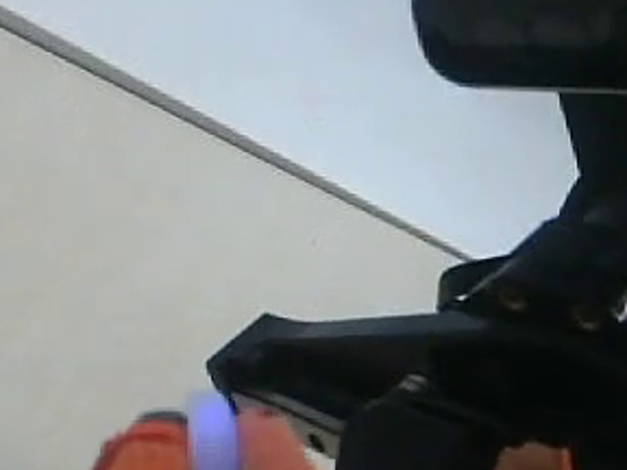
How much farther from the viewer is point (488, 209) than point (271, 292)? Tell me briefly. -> Subtracting the depth of point (271, 292) from that of point (488, 209) gives 171mm.
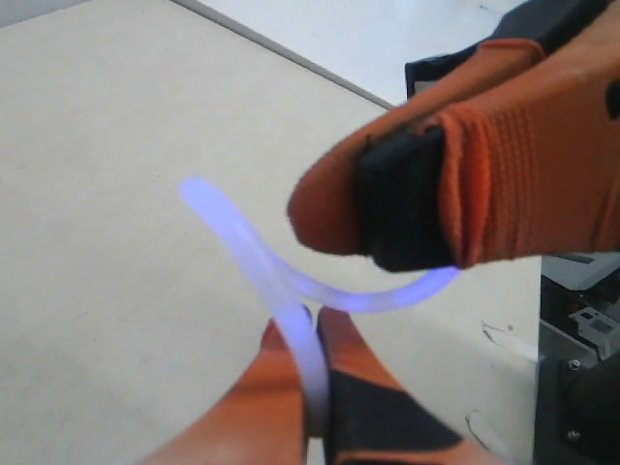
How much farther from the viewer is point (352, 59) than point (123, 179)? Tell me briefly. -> Subtracting the depth of point (123, 179) from that of point (352, 59) gives 299mm.
